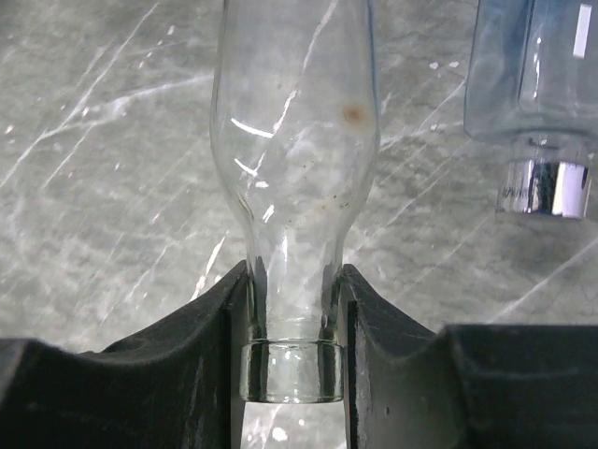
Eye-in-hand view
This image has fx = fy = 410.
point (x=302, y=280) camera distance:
12.3 centimeters.
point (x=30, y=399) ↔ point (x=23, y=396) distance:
0.1 centimeters.
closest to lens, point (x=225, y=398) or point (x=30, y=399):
Point (x=30, y=399).
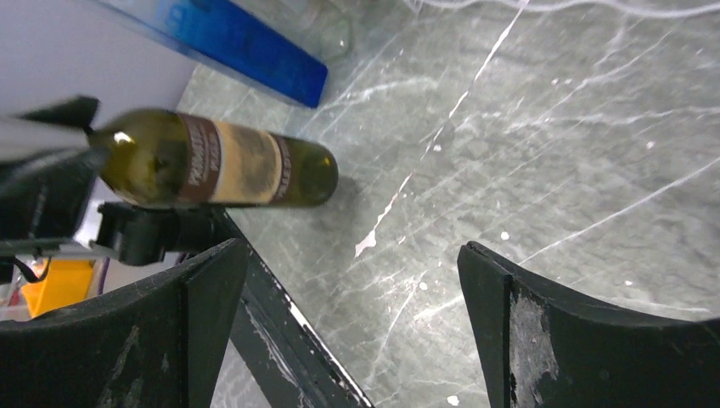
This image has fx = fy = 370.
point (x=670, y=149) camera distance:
27.6 centimeters.
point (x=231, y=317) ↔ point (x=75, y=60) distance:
65.2 centimeters.
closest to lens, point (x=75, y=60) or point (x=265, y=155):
Point (x=265, y=155).
